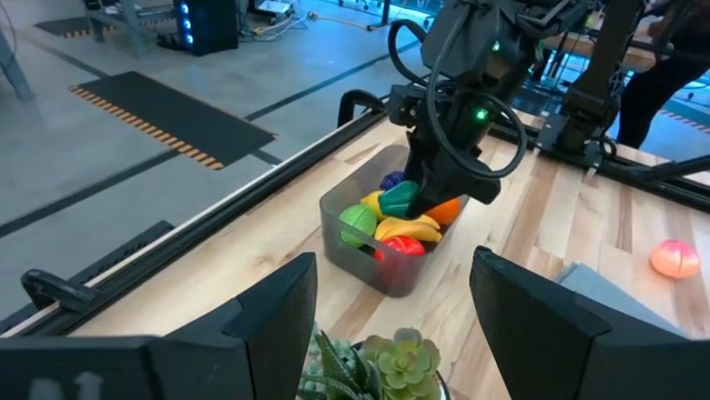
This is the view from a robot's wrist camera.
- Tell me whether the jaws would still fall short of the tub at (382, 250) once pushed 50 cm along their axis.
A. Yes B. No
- B
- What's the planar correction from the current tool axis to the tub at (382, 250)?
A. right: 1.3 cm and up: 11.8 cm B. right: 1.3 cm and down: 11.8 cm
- B
